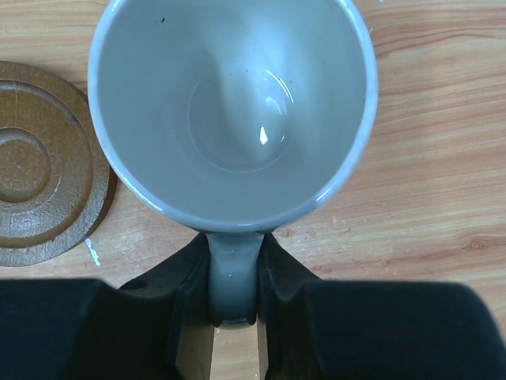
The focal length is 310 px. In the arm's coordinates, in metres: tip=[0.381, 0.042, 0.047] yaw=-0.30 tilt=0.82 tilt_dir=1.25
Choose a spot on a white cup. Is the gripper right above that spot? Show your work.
White cup: pixel (232, 107)
Where the gripper would land: (237, 228)
Gap right in the image ≈ -0.002 m
Gap up in the image ≈ 0.057 m
Image right, in the arm's axes = (cos(yaw), sin(yaw)) = (cos(-0.30), sin(-0.30)) = (0.955, -0.296)
Image up, in the arm's axes = (-sin(yaw), cos(yaw)) = (0.296, 0.955)
Move = gap right · image right + gap up · image up = -0.002 · (0.955, -0.296) + 0.057 · (0.296, 0.955) = (0.015, 0.055) m
Goal = tip + move = (0.381, 0.042) + (0.015, 0.055) = (0.396, 0.097) m
Distance to move = √(0.015² + 0.055²) = 0.057 m
Lined up (within 0.02 m)? 0.057 ≥ 0.02, so no
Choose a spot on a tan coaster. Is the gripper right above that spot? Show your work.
Tan coaster: pixel (57, 177)
Where the gripper would land: (237, 228)
Gap right in the image ≈ -0.098 m
Gap up in the image ≈ 0.024 m
Image right, in the arm's axes = (cos(yaw), sin(yaw)) = (cos(-0.30), sin(-0.30)) = (0.955, -0.296)
Image up, in the arm's axes = (-sin(yaw), cos(yaw)) = (0.296, 0.955)
Move = gap right · image right + gap up · image up = -0.098 · (0.955, -0.296) + 0.024 · (0.296, 0.955) = (-0.086, 0.052) m
Goal = tip + move = (0.381, 0.042) + (-0.086, 0.052) = (0.295, 0.094) m
Distance to move = √((-0.086)² + 0.052²) = 0.100 m
Lined up (within 0.02 m)? 0.100 ≥ 0.02, so no
